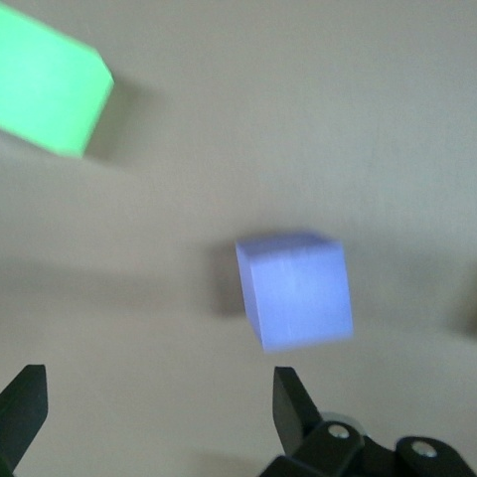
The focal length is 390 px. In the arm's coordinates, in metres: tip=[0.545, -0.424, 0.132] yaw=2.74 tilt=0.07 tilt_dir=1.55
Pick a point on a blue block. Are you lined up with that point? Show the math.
Blue block: at (294, 280)
Spot straight below the gripper: (166, 295)
Error right in the image ≈ 0.081 m
Error up in the image ≈ 0.026 m
Image right, in the arm's axes = (cos(yaw), sin(yaw)) = (cos(2.74), sin(2.74)) = (-0.920, 0.391)
Image up, in the arm's axes = (-sin(yaw), cos(yaw)) = (-0.391, -0.920)
Move = error right × image right + error up × image up = 0.081 × (-0.920, 0.391) + 0.026 × (-0.391, -0.920) = (-0.085, 0.008) m
New position = tip + move = (0.545, -0.424) + (-0.085, 0.008) = (0.460, -0.416) m
Distance to move = √((-0.085)² + 0.008²) = 0.085 m
Lined up (within 0.02 m)? 0.085 ≥ 0.02, so no
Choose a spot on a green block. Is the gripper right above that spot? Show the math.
Green block: at (36, 83)
Spot straight below the gripper: (166, 295)
Error right in the image ≈ -0.069 m
Error up in the image ≈ 0.144 m
Image right, in the arm's axes = (cos(yaw), sin(yaw)) = (cos(2.74), sin(2.74)) = (-0.920, 0.391)
Image up, in the arm's axes = (-sin(yaw), cos(yaw)) = (-0.391, -0.920)
Move = error right × image right + error up × image up = -0.069 × (-0.920, 0.391) + 0.144 × (-0.391, -0.920) = (0.007, -0.159) m
New position = tip + move = (0.545, -0.424) + (0.007, -0.159) = (0.552, -0.583) m
Distance to move = √(0.007² + (-0.159)²) = 0.159 m
Lined up (within 0.02 m)? 0.159 ≥ 0.02, so no
